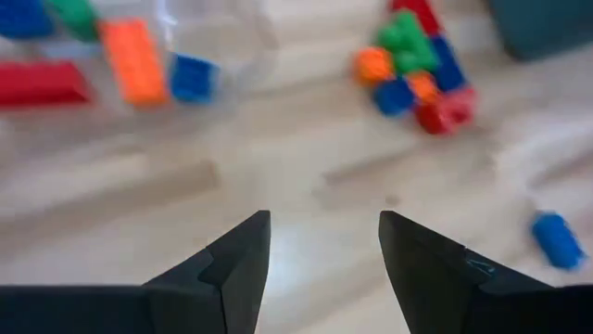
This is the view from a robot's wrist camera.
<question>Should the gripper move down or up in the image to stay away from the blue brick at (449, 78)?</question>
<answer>down</answer>
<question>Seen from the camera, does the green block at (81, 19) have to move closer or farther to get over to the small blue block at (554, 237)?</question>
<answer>farther</answer>
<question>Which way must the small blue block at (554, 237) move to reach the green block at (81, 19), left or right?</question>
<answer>left</answer>
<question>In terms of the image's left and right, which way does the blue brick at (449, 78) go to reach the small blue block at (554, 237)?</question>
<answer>right</answer>
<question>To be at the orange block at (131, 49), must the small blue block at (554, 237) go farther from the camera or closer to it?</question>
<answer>closer</answer>
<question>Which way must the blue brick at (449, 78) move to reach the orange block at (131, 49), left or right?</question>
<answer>left</answer>
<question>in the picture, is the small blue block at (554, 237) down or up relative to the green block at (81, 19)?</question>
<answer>down</answer>
